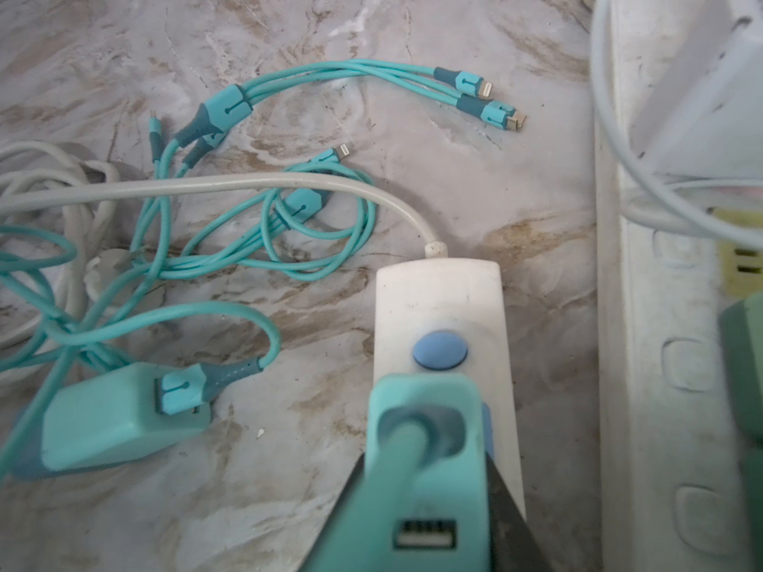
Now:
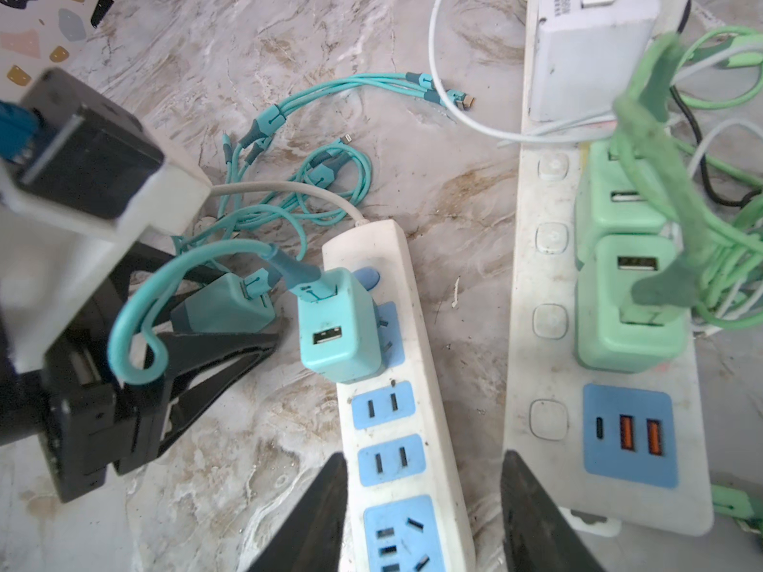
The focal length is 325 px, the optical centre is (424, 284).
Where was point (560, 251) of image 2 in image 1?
[708, 391]
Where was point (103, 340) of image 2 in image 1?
out of view
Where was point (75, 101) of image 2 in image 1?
moved
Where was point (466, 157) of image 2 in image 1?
[517, 200]
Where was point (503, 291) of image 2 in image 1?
[581, 414]
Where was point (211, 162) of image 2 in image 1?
[129, 155]
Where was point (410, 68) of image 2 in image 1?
[436, 62]
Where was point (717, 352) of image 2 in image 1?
out of view
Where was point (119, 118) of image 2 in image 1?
moved
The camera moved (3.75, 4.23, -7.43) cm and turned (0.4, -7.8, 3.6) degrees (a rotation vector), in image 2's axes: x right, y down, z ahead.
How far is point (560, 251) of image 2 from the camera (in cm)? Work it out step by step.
Same point in image 1: (708, 391)
Lens distortion: small
With the camera's turn undone = (708, 391) rotated by (-0.4, 7.8, -3.6) degrees = (806, 387)
Disparity in x = 806 − 560 = 246 px
Pixels from centre = 806 − 424 = 382 px
Depth = (focal length × move right − pixels from centre × move ahead) / disparity = (325 × 3.75 − 382 × (-7.43)) / 246 = (1218.75 − (-2838.26)) / 246 = 4057.01 / 246 = 16.5 cm
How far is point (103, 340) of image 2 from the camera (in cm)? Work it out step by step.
Same point in image 1: out of view, so can't triangulate
Depth by eye ≈ 13.1 cm
